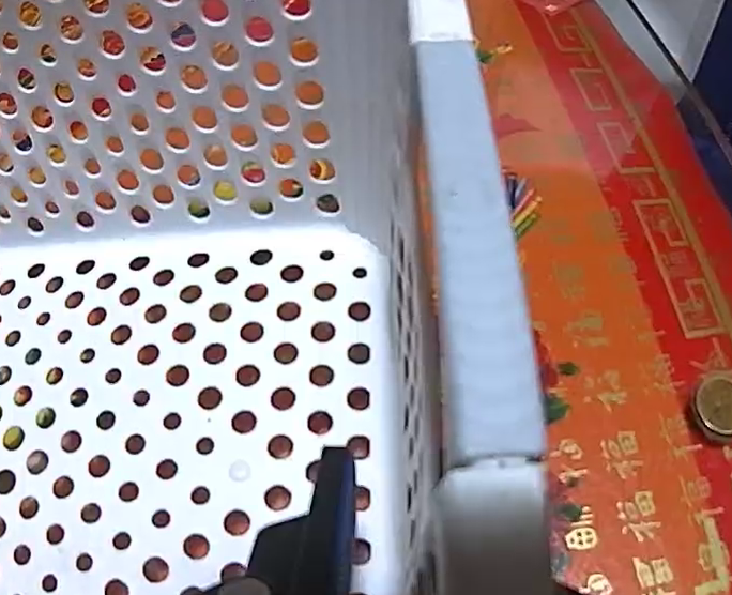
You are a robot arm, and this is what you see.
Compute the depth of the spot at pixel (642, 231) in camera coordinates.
about 24.5 cm
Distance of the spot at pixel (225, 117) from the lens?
about 20.3 cm
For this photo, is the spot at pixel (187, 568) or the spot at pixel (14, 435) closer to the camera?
the spot at pixel (187, 568)
